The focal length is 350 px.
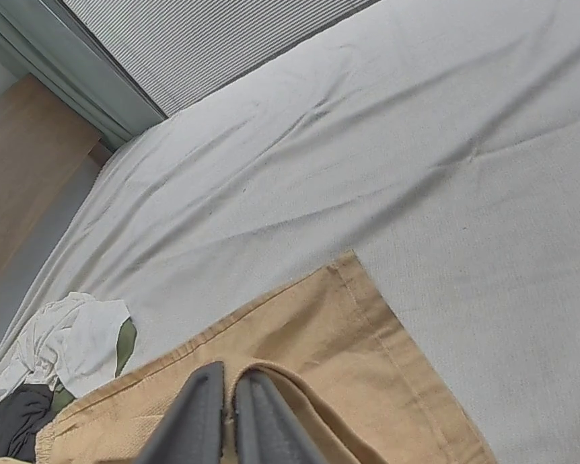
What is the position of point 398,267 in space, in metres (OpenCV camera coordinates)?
(0.101, 0.033, 0.325)

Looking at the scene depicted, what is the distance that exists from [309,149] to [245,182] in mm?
117

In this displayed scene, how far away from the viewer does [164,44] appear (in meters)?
1.044

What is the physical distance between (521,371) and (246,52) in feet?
3.670

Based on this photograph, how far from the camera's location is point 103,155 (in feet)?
4.116

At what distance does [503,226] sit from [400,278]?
102mm

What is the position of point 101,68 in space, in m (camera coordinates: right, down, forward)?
(-0.646, -0.562, 1.007)

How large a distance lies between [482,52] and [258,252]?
42.2 cm

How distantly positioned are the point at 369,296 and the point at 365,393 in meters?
0.085

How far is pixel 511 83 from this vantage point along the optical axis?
36.9 cm

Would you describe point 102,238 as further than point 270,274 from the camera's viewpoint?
Yes

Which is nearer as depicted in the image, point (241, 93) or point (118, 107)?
point (241, 93)

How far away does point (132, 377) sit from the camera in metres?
0.395

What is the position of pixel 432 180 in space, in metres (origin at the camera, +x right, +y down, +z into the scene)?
(0.152, -0.051, 0.359)

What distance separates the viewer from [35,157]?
96.7cm

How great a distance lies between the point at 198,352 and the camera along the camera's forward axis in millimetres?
382

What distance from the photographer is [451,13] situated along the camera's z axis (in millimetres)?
545

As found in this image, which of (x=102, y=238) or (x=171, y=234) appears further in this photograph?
(x=102, y=238)

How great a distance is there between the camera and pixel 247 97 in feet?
2.719

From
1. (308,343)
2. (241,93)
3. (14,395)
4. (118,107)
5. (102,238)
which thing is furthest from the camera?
(118,107)

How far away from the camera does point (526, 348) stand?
225mm

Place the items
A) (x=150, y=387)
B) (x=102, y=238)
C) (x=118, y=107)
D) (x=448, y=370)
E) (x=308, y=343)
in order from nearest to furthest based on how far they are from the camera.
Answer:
(x=448, y=370), (x=308, y=343), (x=150, y=387), (x=102, y=238), (x=118, y=107)

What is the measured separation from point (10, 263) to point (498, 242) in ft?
3.910
